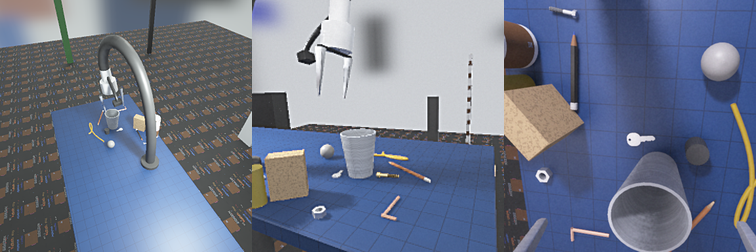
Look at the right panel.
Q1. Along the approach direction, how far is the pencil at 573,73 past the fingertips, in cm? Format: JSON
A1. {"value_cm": 19.0}

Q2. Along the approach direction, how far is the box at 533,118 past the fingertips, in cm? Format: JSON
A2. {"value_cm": 12.1}

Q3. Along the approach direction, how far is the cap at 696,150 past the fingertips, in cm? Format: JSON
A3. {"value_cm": 14.2}

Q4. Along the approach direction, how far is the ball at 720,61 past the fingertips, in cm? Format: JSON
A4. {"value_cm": 13.9}

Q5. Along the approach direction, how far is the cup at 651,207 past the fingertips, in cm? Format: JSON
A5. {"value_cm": 12.6}

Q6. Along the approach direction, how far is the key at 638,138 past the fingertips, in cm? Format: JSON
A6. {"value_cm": 17.6}

